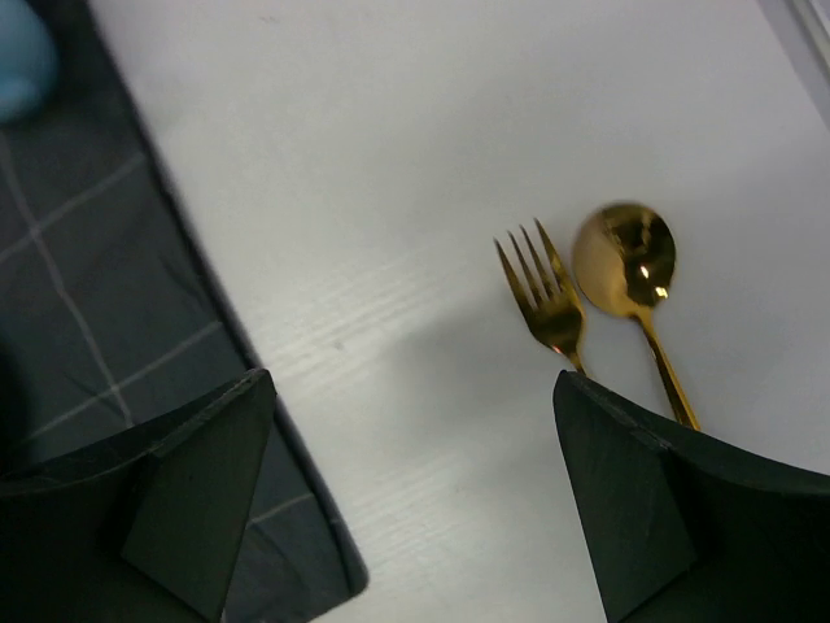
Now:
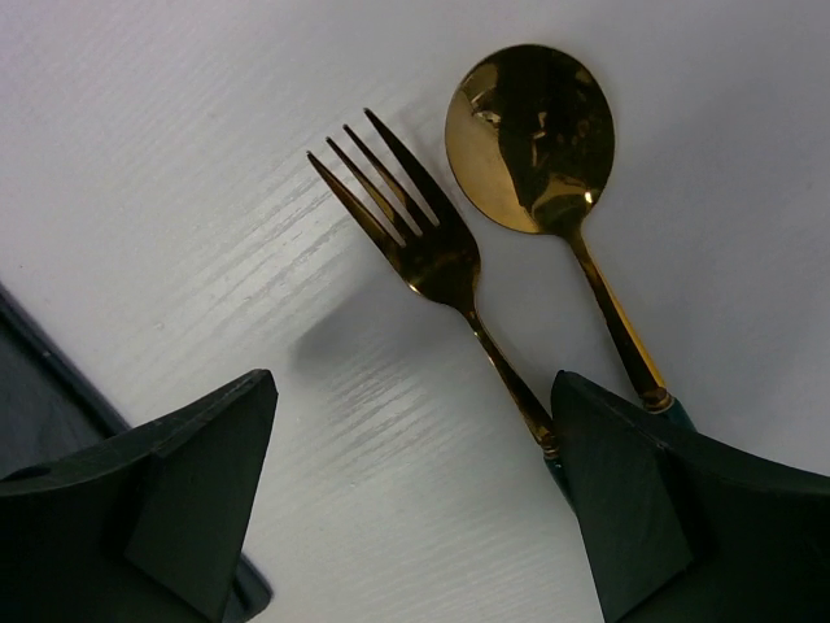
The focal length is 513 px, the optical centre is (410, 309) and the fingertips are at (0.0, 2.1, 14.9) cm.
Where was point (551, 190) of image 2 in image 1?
[637, 289]
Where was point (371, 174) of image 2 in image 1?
[528, 258]
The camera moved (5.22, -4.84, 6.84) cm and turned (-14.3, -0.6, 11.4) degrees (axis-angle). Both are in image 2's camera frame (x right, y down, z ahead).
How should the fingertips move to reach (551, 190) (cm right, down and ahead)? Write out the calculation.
Match in image 1: (637, 289)
Lens distortion: small
Without the rotation = (637, 289) rotated by (14.3, 0.6, -11.4) degrees = (634, 108)
Disparity in x = 634 - 551 = 83 px
Pixels from centre = 634 - 410 = 224 px
Depth = (focal length × move right - pixels from centre × move ahead) / disparity = (513 × 5.22 - 224 × 6.84) / 83 = (2677.86 - 1532.16) / 83 = 1145.7 / 83 = 13.8 cm
Right of the camera = (x - centre x) × depth / focal length = (551 - 410) × 13.8 / 513 = 3.8 cm
Down from the camera = (y - centre y) × depth / focal length = (190 - 309) × 13.8 / 513 = -3.2 cm
Offset = (right, down, depth) - fingertips = (3.8, -3.2, 13.8) - (0.0, 2.1, 14.9) = (3.8, -5.3, -1.1) cm
Is that point where the fingertips would close? no
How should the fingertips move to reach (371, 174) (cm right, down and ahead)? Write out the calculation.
Match in image 1: (528, 258)
Lens distortion: small
Without the rotation = (528, 258) rotated by (14.3, 0.6, -11.4) degrees = (515, 98)
Disparity in x = 515 - 371 = 144 px
Pixels from centre = 515 - 410 = 105 px
Depth = (focal length × move right - pixels from centre × move ahead) / disparity = (513 × 5.22 - 105 × 6.84) / 144 = (2677.86 - 718.2) / 144 = 1959.66 / 144 = 13.6 cm
Right of the camera = (x - centre x) × depth / focal length = (371 - 410) × 13.6 / 513 = -1.0 cm
Down from the camera = (y - centre y) × depth / focal length = (174 - 309) × 13.6 / 513 = -3.6 cm
Offset = (right, down, depth) - fingertips = (-1.0, -3.6, 13.6) - (0.0, 2.1, 14.9) = (-1.0, -5.7, -1.3) cm
Is that point where the fingertips would close? no
